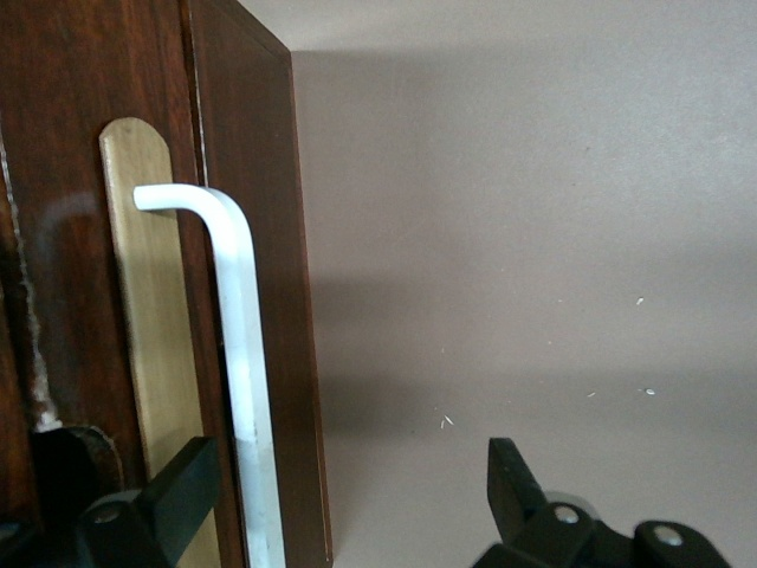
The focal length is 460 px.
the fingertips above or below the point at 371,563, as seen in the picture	above
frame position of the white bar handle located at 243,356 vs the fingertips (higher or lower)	higher
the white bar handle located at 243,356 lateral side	left
